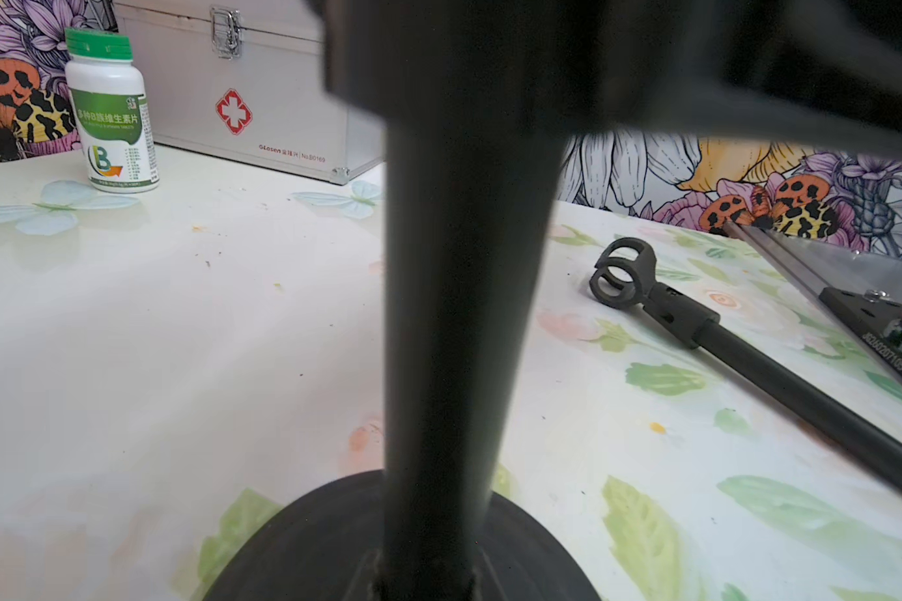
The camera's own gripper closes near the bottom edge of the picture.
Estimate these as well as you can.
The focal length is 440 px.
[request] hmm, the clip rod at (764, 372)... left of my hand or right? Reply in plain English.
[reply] Pretty sure it's right.
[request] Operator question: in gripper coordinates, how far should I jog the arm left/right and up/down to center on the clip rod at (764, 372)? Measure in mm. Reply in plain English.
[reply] You'd move 188 mm right and 42 mm down.
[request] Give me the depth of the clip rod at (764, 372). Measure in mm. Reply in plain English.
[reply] Close to 244 mm.
